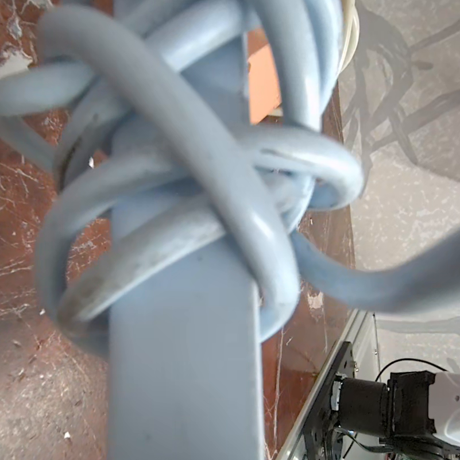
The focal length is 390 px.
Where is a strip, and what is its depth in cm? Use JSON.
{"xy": [182, 426], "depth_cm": 6.3}
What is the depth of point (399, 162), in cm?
67.6
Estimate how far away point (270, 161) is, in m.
0.068
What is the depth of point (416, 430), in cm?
42.9
